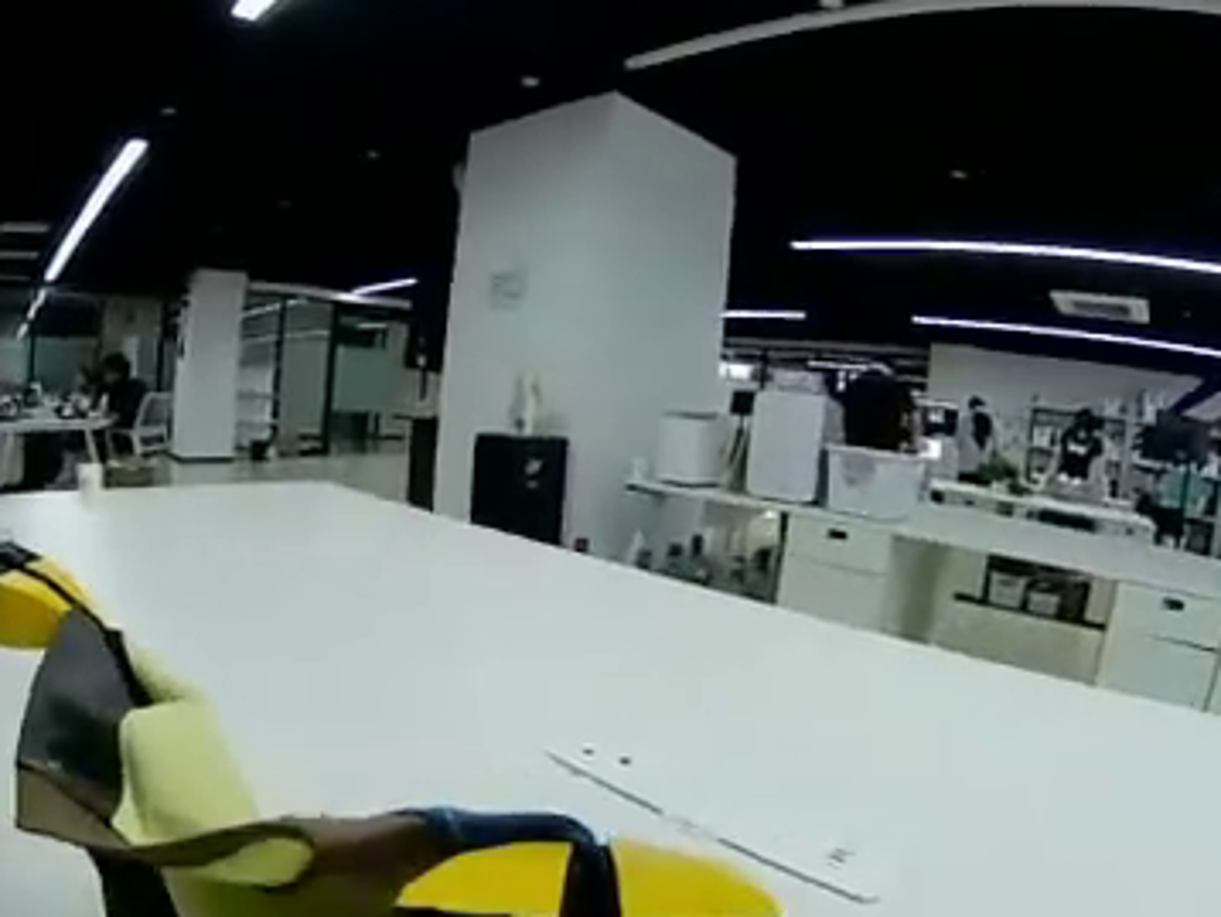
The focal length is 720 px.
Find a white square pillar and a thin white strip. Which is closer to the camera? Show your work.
White square pillar: pixel (588, 294), depth ≈ 297.1 cm
Thin white strip: pixel (1127, 342), depth ≈ 441.6 cm
Comparison: 297.1 < 441.6
Answer: white square pillar
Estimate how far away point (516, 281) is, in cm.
323.5
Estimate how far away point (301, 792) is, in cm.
46.7
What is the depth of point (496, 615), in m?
0.927
